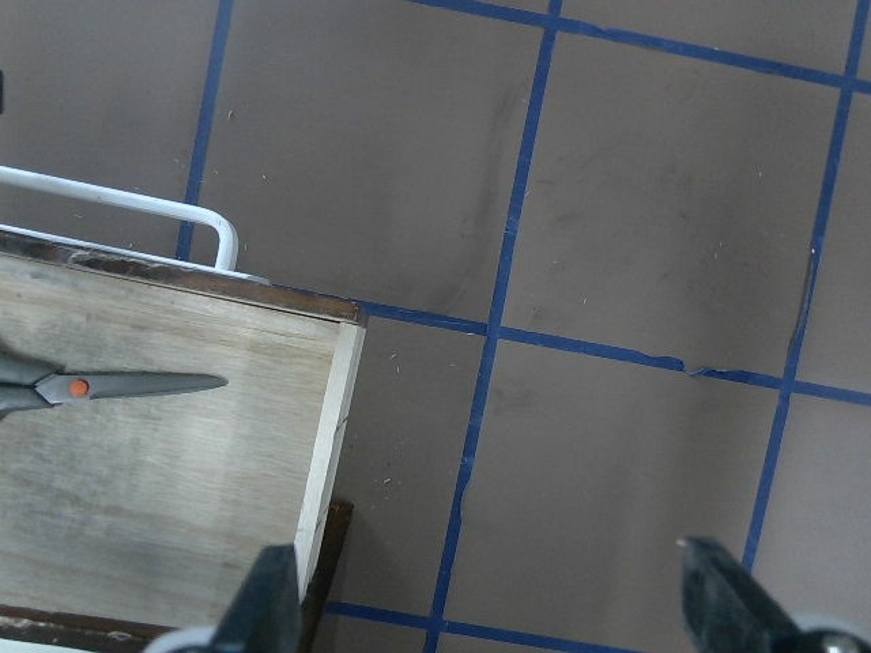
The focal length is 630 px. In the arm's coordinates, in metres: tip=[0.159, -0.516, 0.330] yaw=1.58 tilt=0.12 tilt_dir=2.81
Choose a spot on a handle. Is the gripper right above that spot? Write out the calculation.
Handle: at (29, 180)
Going straight down, the gripper lands at: (441, 406)
Gap right in the image ≈ -0.220 m
Gap up in the image ≈ 0.143 m
Image right, in the arm's axes = (cos(yaw), sin(yaw)) = (cos(1.58), sin(1.58)) = (-0.009, 1.000)
Image up, in the arm's axes = (-sin(yaw), cos(yaw)) = (-1.000, -0.009)
Move = gap right × image right + gap up × image up = -0.220 × (-0.009, 1.000) + 0.143 × (-1.000, -0.009) = (-0.141, -0.221) m
New position = tip + move = (0.159, -0.516) + (-0.141, -0.221) = (0.018, -0.737) m
Distance to move = √((-0.141)² + (-0.221)²) = 0.262 m
Lined up (within 0.02 m)? 0.262 ≥ 0.02, so no
